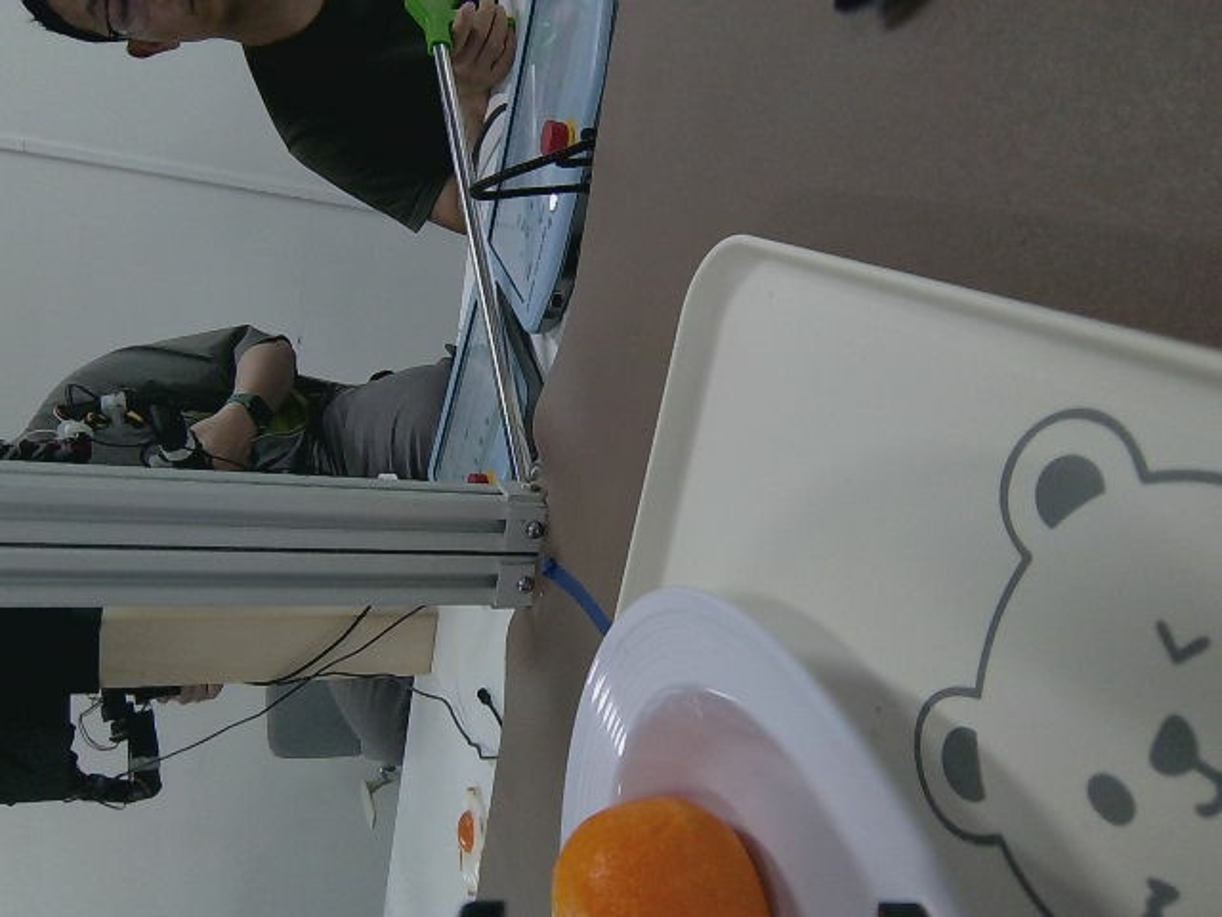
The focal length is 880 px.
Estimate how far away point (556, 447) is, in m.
0.48
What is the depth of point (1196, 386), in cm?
16.3
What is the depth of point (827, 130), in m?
0.28
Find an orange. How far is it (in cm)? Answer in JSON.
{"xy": [646, 858], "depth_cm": 25.2}
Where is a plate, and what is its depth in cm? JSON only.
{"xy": [745, 746], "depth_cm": 26.3}
